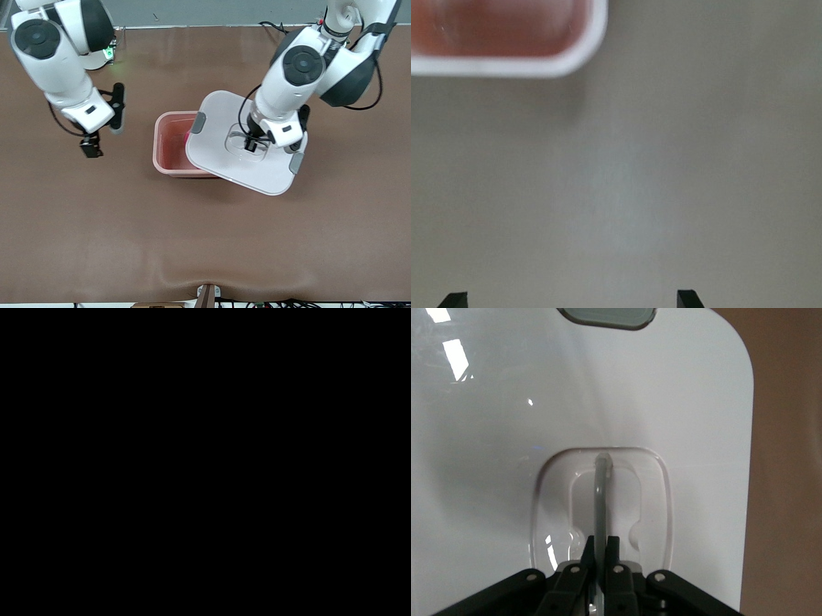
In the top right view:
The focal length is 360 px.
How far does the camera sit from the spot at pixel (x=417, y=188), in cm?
Roughly 47 cm from the viewpoint.
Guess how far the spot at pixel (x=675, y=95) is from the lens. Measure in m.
0.49 m.
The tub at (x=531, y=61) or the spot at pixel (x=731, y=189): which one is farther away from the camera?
The spot at pixel (x=731, y=189) is farther.
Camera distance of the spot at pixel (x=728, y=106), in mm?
About 501 mm.
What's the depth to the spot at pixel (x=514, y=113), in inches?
The depth is 18 in.
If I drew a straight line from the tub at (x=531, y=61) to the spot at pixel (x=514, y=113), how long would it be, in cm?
Roughly 16 cm in a straight line.
